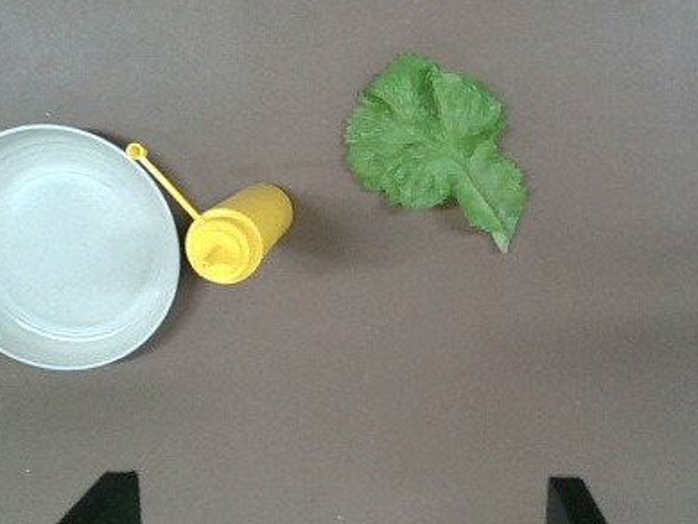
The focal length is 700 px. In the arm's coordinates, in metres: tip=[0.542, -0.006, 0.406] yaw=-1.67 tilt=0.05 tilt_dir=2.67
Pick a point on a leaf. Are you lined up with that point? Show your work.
Leaf: pixel (424, 128)
Going straight down, the gripper lands at: (385, 234)
Offset right in the picture ≈ 0.031 m
Offset up in the picture ≈ 0.084 m
Picture right, in the arm's axes = (cos(yaw), sin(yaw)) = (cos(-1.67), sin(-1.67)) = (-0.099, -0.995)
Picture up, in the arm's axes = (-sin(yaw), cos(yaw)) = (0.995, -0.099)
Move = offset right × picture right + offset up × picture up = 0.031 × (-0.099, -0.995) + 0.084 × (0.995, -0.099) = (0.081, -0.039) m
Target = tip + move = (0.542, -0.006) + (0.081, -0.039) = (0.623, -0.045) m
Distance to move = √(0.081² + (-0.039)²) = 0.090 m
Lined up (within 0.02 m)? 0.090 ≥ 0.02, so no
